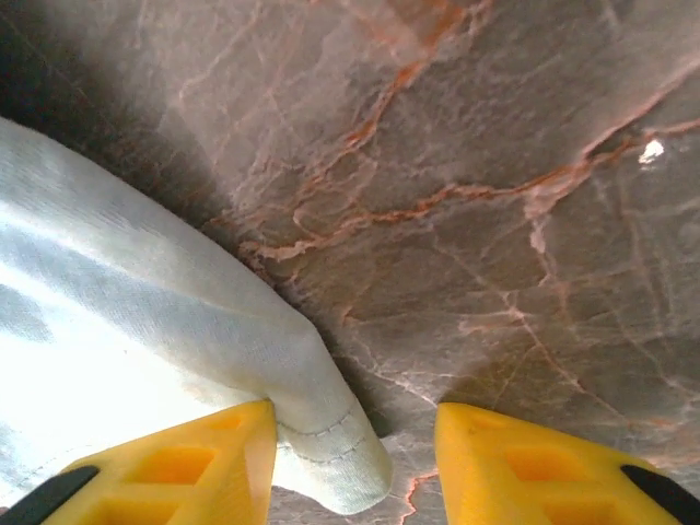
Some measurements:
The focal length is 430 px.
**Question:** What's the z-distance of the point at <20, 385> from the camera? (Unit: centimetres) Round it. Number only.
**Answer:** 11

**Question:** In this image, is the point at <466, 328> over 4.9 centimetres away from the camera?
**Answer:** Yes

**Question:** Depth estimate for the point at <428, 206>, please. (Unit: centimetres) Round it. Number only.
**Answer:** 6

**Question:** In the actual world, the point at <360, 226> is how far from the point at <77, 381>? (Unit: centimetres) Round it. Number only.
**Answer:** 9

